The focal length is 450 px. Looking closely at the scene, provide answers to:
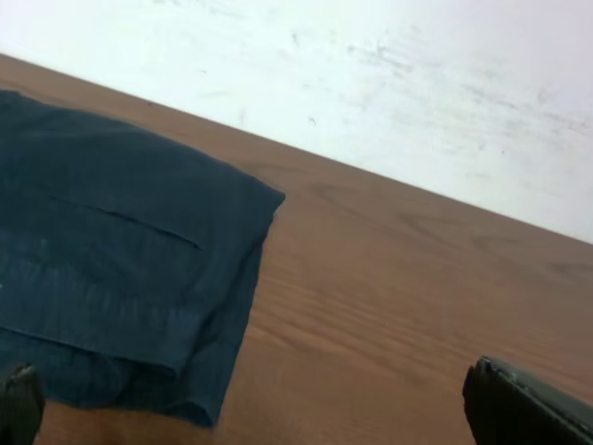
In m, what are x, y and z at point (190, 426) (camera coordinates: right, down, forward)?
(-0.058, 0.112, 0.241)

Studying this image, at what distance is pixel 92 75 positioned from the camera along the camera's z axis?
0.552 m

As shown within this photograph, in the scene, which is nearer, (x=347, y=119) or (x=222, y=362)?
(x=222, y=362)

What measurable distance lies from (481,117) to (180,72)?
1.223ft

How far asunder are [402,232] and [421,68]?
0.196m

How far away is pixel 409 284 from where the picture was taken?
0.427 meters

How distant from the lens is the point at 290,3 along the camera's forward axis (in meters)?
0.505

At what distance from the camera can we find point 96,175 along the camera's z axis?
31.4 cm

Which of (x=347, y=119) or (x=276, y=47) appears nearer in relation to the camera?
(x=276, y=47)

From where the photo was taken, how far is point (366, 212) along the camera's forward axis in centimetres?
51.5

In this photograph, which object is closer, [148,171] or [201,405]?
[201,405]

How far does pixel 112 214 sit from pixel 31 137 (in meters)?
0.096

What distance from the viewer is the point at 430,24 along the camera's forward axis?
515mm

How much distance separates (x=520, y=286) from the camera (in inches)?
19.50

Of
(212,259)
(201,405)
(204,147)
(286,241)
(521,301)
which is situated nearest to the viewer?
(201,405)

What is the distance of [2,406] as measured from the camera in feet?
0.248

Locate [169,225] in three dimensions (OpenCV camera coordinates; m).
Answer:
(-0.089, 0.002, 0.307)

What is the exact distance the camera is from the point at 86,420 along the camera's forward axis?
223 millimetres

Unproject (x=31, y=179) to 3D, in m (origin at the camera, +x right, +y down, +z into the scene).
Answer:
(-0.179, -0.029, 0.287)

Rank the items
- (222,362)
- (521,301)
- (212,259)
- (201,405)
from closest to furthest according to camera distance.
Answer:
1. (201,405)
2. (222,362)
3. (212,259)
4. (521,301)

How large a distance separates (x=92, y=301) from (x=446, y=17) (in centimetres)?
47.3

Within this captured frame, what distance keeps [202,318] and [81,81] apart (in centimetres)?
43.2

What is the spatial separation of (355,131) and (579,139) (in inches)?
10.72
